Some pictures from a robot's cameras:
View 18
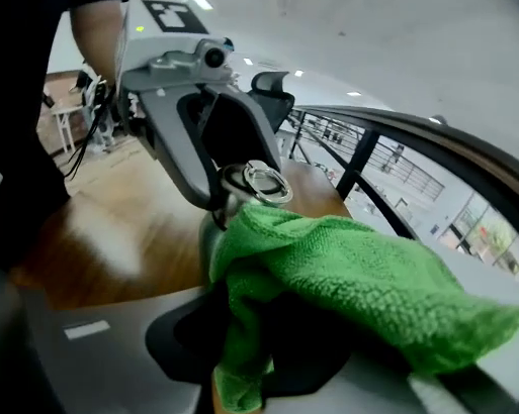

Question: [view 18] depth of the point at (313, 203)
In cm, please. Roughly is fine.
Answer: 37 centimetres

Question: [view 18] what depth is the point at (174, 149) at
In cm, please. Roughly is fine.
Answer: 8 centimetres

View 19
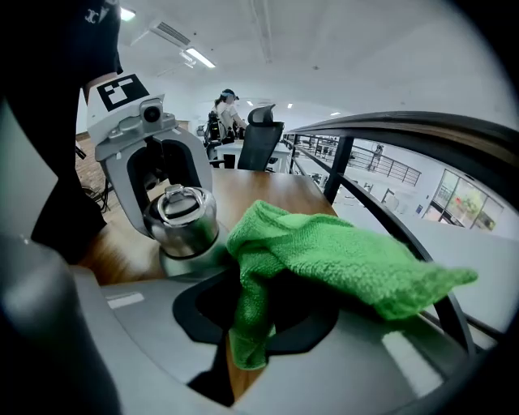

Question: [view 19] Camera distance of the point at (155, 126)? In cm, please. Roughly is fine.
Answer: 10 centimetres

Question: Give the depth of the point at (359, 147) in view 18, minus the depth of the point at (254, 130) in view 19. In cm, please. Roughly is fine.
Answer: -54 centimetres

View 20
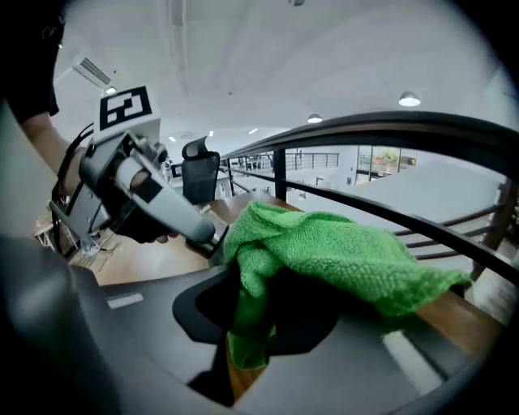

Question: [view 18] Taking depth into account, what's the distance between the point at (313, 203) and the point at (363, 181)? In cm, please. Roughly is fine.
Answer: 25 centimetres

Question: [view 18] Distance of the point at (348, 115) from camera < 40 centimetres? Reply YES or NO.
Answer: NO

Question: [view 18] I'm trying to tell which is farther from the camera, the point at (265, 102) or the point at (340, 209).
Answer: The point at (265, 102)

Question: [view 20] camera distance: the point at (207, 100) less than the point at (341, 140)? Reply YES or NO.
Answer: NO

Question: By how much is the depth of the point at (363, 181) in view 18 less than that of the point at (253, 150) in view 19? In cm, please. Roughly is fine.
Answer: 60 centimetres

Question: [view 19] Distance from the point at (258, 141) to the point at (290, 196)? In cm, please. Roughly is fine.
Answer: 82 centimetres

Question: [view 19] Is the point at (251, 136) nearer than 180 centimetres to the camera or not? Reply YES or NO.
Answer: YES

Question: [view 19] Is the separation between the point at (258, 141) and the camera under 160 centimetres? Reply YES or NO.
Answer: YES

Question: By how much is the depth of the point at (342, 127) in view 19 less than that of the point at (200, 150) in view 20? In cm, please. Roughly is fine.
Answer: 57 centimetres

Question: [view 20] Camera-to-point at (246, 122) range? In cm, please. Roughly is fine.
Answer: 502 centimetres

